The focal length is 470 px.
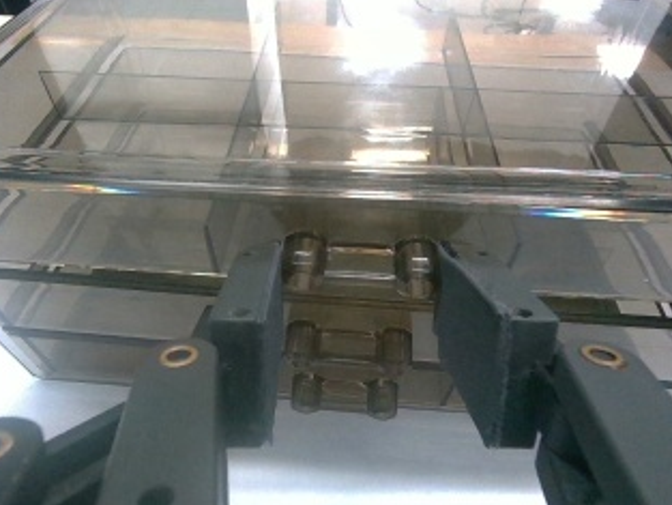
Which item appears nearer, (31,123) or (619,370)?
(619,370)

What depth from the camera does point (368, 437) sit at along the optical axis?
6.53 inches

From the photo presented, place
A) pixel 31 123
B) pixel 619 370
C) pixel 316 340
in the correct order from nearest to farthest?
pixel 619 370 < pixel 316 340 < pixel 31 123

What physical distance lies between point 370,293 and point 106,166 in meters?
0.056

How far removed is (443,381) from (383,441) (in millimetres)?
36

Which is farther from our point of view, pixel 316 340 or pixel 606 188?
pixel 316 340

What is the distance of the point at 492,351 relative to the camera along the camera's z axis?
74mm

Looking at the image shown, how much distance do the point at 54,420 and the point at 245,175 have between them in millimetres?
139

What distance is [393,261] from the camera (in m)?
0.091

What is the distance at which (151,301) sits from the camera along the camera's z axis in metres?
0.112

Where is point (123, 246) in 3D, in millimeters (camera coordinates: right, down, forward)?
(-43, -1, 93)

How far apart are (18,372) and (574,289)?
0.630ft

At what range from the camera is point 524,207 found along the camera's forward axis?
0.271ft

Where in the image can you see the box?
[348, 123]

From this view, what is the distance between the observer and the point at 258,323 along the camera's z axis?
71mm

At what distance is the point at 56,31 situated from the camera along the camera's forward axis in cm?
16.2

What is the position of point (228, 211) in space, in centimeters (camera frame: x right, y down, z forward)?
(-2.0, -0.7, 8.5)

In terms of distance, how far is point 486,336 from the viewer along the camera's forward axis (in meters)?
0.075
